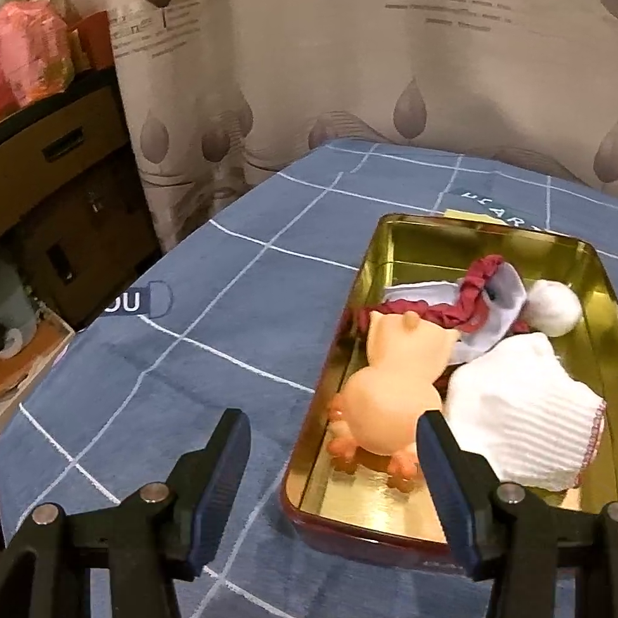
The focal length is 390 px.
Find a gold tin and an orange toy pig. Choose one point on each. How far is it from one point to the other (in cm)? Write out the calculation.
Gold tin: pixel (600, 362), depth: about 21.7 cm
Orange toy pig: pixel (375, 413), depth: about 17.6 cm
Difference across the image: about 16.3 cm
Depth difference = 21.7 - 17.6 = 4.1 cm
Distance = sqrt(difference across the image^2 + depth difference^2) = sqrt(16.3^2 + 4.1^2) = 16.8 cm
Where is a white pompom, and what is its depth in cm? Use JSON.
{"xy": [551, 310], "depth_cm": 23.6}
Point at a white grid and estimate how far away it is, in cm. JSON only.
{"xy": [178, 336], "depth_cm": 27.9}
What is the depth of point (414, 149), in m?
0.505
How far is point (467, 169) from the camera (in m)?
0.461
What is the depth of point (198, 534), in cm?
6.7
